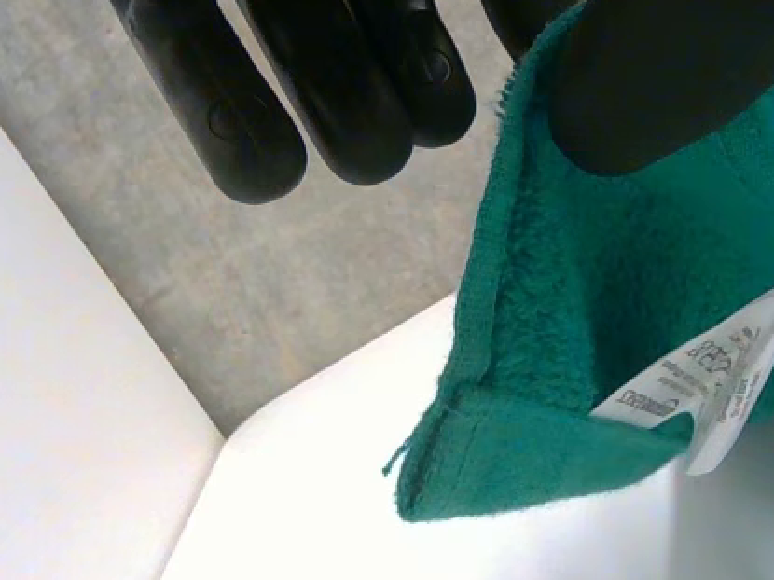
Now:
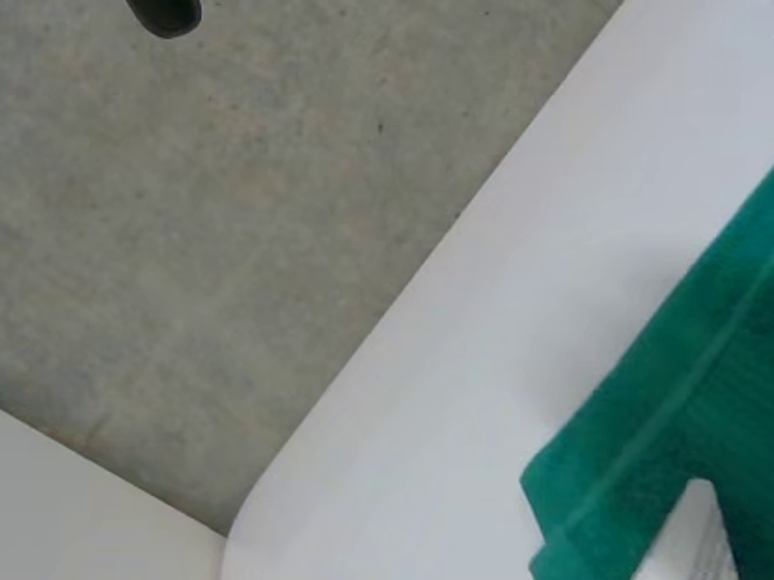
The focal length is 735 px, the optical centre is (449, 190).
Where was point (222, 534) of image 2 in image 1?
[224, 434]
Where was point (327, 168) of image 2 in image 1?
[441, 151]
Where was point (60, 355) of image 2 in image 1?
[151, 221]
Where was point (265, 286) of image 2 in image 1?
[346, 233]
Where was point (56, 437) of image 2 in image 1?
[120, 290]
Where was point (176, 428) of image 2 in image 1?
[220, 324]
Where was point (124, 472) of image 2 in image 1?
[162, 344]
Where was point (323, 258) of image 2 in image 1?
[406, 229]
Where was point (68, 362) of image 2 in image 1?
[155, 230]
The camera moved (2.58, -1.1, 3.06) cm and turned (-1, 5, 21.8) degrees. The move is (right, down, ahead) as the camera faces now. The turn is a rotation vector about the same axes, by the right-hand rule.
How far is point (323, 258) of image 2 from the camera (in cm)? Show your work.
In image 1: (406, 229)
Lens distortion: small
Without the rotation = (406, 229) rotated by (1, -5, -21.8) degrees = (358, 242)
Shift in x = 358 - 323 = 35 px
Pixels from centre = 358 - 449 = -91 px
Depth = (focal length · move right - pixels from centre · move ahead) / shift = (735 · 2.58 - (-91) · 3.06) / 35 = (1896.3 - (-278.46)) / 35 = 2174.76 / 35 = 62.1 cm
